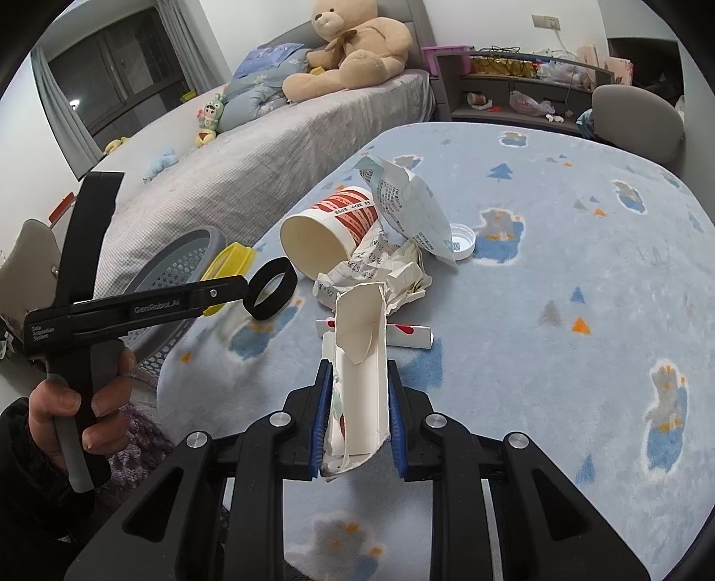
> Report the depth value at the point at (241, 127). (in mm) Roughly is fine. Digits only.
1147
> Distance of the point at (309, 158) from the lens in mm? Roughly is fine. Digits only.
679
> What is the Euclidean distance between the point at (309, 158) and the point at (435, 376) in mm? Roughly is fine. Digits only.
698
